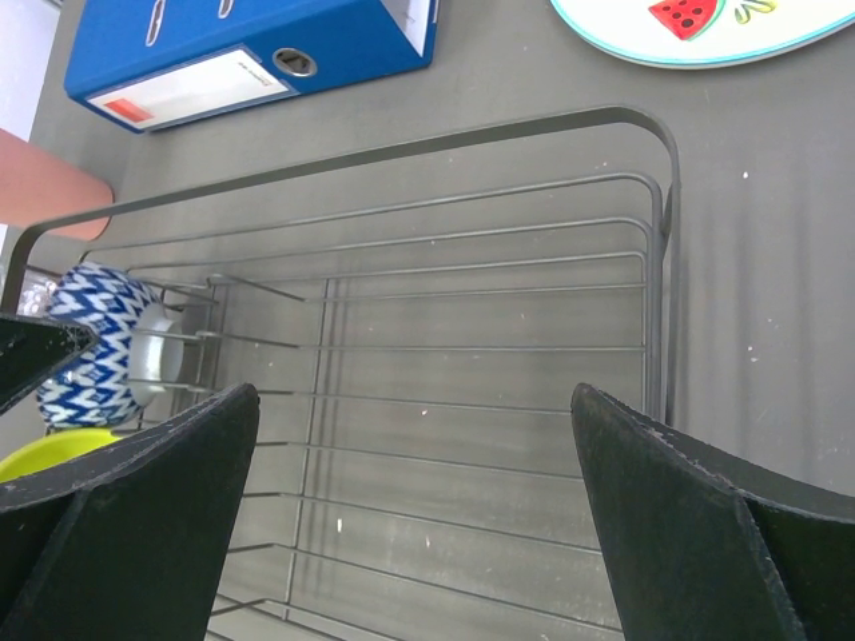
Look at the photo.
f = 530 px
Which direction, left or right, aligns the end effector with the lime-yellow bowl located at (x=58, y=448)?
Answer: Left, judging by the image.
fingertips to the lime-yellow bowl located at (x=58, y=448), forward component along the gripper's pointing direction only?
Answer: Around 2.5in to go.
Where's the blue binder located at (x=155, y=63) relative to the claw, left or right?
Answer: From what I can see, left.
How deep is the blue binder located at (x=155, y=63) relative to the fingertips, in the gripper's pointing direction?
Answer: 12.4in.
